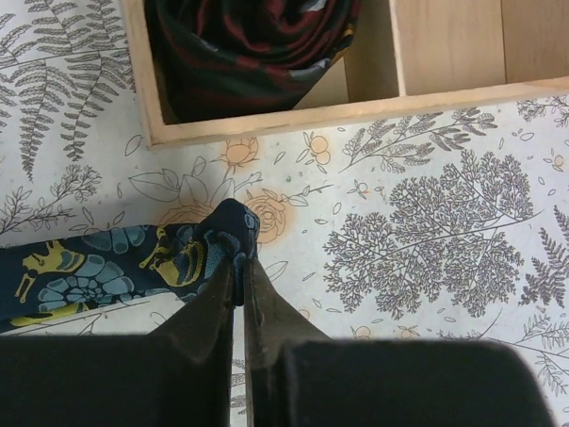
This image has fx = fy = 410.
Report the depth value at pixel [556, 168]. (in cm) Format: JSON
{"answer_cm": 29.2}
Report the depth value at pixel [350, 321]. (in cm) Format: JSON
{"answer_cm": 24.7}
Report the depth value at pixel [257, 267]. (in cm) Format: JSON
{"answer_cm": 13.2}
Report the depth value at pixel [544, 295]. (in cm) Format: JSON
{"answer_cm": 29.7}
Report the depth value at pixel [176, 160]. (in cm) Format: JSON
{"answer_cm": 20.5}
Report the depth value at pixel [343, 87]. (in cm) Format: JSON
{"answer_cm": 23.0}
